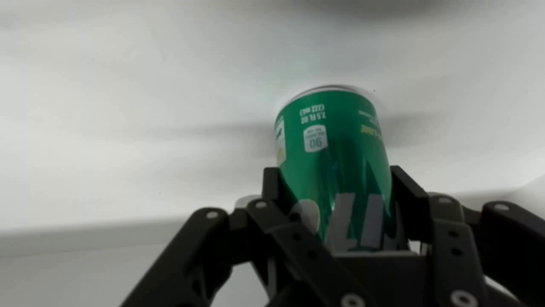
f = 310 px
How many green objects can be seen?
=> There is one green object.
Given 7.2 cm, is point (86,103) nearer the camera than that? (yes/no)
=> No.
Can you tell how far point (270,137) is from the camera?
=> It's about 20.0 cm away.
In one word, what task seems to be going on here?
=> Grasping
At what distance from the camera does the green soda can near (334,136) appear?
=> The camera is 14.0 cm from the green soda can near (334,136).
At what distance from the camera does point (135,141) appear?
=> Looks like 18.9 cm.
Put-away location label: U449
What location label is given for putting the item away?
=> The location label is U449.
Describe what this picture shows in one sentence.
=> A black gripper is around a green can against a plain white background.
